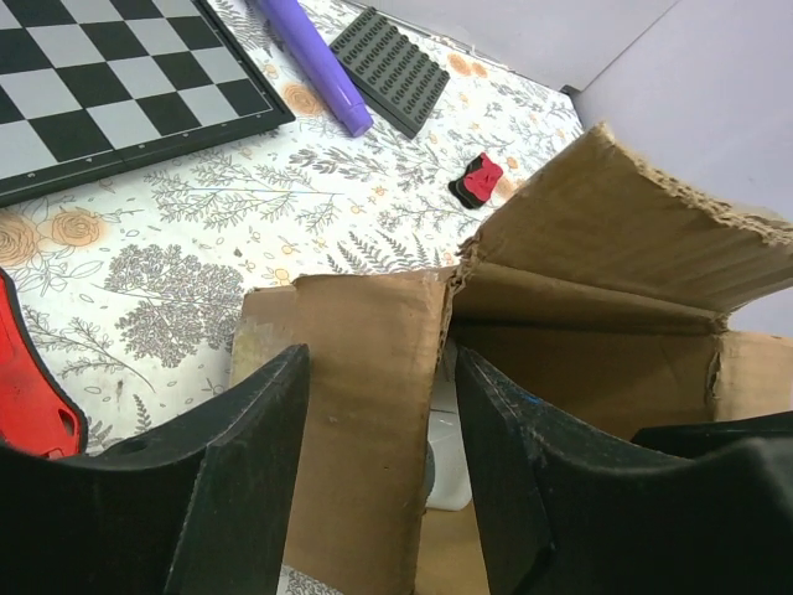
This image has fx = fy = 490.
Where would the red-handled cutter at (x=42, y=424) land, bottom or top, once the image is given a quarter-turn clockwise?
Top.
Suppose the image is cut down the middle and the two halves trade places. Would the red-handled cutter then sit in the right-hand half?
Yes.
